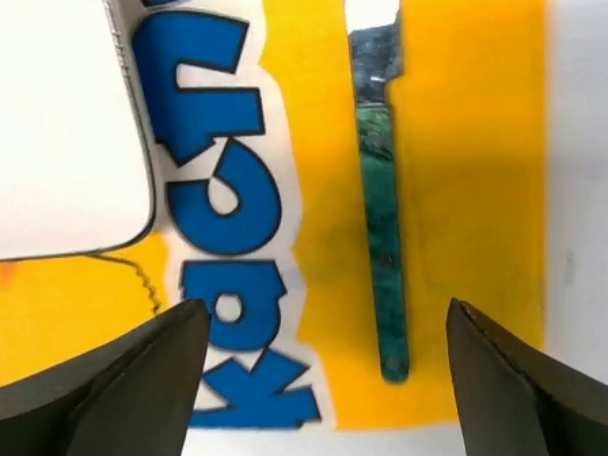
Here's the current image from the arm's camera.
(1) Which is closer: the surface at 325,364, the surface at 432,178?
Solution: The surface at 432,178, it seems.
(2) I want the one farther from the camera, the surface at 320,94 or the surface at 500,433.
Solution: The surface at 320,94 lies farther out.
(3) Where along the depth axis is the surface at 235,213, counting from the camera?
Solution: The camera is 21.2 centimetres from the surface at 235,213.
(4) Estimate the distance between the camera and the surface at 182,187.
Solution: Approximately 21.1 centimetres.
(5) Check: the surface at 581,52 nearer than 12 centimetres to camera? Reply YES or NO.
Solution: NO.
